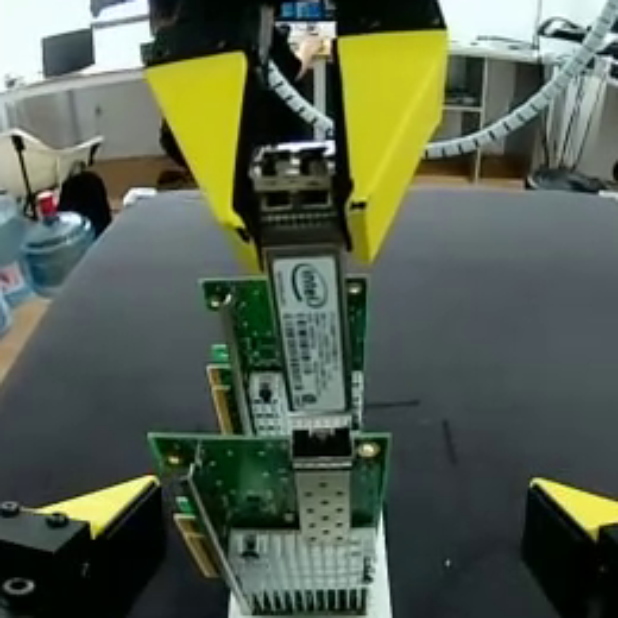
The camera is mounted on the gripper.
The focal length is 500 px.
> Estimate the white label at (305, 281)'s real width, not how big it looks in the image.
0.013m.
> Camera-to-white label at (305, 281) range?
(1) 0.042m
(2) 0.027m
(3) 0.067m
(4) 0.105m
(4)
